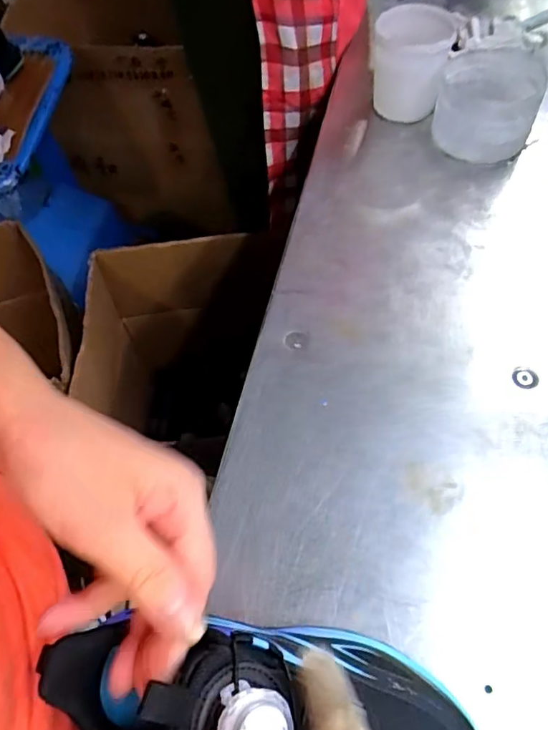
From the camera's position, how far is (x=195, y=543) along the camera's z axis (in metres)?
0.224

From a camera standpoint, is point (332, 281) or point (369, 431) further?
point (332, 281)

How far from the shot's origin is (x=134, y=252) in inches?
31.18

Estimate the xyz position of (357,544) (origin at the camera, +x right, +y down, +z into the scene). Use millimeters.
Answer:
(54, 116, 338)

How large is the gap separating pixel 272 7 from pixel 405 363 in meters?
0.401

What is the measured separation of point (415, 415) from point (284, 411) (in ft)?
0.311

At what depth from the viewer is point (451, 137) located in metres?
0.511

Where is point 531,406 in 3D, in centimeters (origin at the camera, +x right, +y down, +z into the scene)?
(18.9, 3.0, 38.5)

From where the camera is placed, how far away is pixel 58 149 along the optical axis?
4.044 feet

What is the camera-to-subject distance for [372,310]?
1.419ft

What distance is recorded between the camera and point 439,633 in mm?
309

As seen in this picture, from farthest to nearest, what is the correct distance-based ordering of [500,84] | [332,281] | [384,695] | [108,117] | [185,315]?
[108,117] → [185,315] → [500,84] → [332,281] → [384,695]

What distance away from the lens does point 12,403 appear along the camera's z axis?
0.215 meters

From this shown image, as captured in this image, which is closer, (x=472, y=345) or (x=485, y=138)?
(x=472, y=345)

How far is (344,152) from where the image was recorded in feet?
1.736

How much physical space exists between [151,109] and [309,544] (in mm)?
1024

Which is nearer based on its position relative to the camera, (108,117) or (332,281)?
(332,281)

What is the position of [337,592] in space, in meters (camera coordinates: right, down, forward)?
(0.039, 0.142, 0.325)

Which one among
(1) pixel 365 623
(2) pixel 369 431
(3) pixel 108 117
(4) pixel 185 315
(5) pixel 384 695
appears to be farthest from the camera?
(3) pixel 108 117

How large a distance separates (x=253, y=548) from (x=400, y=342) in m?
0.192

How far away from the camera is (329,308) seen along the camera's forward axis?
0.436m

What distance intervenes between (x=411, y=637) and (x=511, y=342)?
0.234 meters

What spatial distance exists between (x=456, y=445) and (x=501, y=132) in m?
0.308
